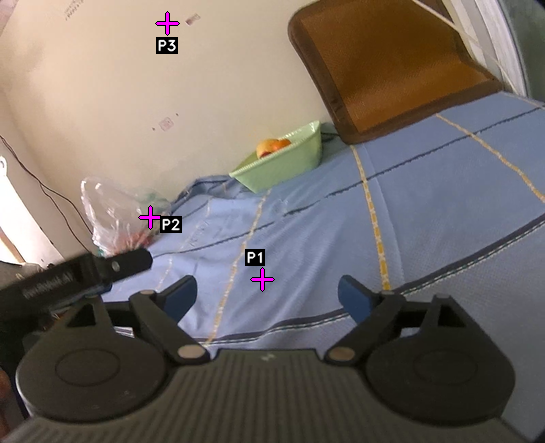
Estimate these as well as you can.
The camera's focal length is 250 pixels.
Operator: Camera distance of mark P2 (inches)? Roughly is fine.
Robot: Around 23 in.
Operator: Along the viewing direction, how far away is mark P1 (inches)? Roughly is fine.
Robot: Around 9 in.
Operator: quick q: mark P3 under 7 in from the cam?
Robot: No.
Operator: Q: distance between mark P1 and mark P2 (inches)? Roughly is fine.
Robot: Around 18 in.
